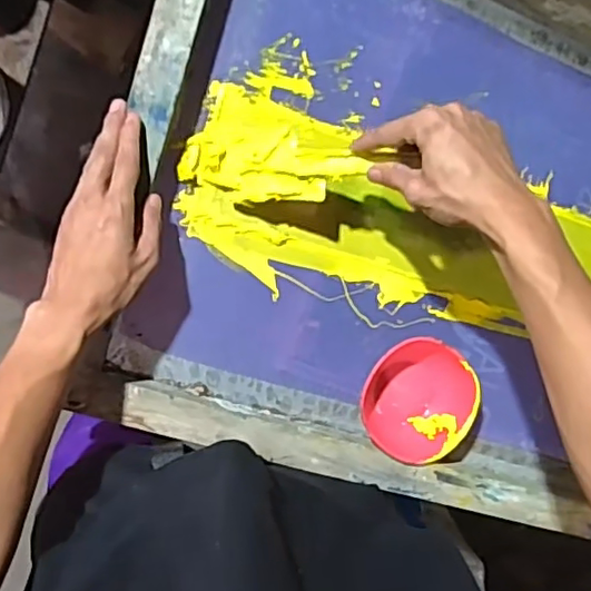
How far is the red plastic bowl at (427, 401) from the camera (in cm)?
63.6
